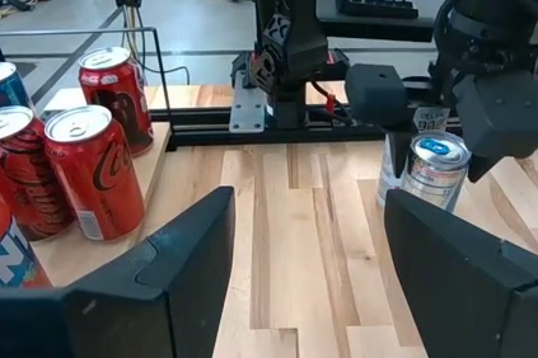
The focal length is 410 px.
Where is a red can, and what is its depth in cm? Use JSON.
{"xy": [87, 147], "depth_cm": 33.3}
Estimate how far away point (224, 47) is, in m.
2.938
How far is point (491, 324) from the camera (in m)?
0.063
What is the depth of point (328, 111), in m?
0.611
